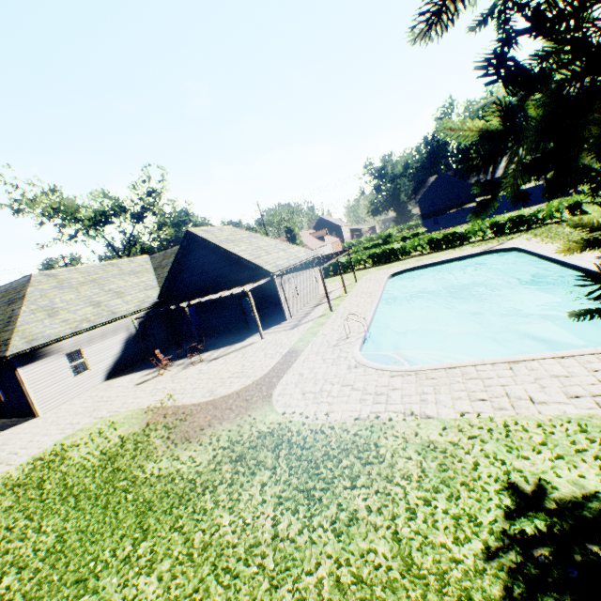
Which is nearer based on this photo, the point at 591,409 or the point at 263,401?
the point at 591,409

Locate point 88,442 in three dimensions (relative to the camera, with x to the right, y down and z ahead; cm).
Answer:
(-754, 507, 1070)

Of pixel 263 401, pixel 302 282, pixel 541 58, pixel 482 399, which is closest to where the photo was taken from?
pixel 541 58

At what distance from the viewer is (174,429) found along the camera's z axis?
9883mm

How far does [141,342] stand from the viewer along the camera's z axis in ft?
69.8

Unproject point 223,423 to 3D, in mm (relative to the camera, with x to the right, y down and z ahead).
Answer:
(-2407, 3836, 9336)

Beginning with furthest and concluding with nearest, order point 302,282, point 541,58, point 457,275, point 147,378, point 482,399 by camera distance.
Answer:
point 457,275
point 302,282
point 147,378
point 482,399
point 541,58

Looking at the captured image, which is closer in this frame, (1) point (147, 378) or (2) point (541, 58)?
(2) point (541, 58)

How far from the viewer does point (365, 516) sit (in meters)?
4.96

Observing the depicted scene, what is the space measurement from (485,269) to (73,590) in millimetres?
29139

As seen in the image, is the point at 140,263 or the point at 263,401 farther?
the point at 140,263

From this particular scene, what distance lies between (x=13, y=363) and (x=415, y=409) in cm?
1867

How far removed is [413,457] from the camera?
233 inches

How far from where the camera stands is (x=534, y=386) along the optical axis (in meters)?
6.95

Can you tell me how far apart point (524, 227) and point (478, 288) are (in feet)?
37.4

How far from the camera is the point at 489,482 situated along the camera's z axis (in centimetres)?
498

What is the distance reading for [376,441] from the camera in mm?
6547

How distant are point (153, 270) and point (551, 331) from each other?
1124 inches

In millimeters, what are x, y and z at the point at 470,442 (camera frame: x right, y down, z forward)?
(3339, 2787, 5887)

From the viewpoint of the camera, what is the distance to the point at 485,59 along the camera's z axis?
1959 millimetres

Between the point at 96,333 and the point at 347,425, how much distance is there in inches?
701

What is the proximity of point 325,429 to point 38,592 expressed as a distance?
607 cm

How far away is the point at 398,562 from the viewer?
165 inches
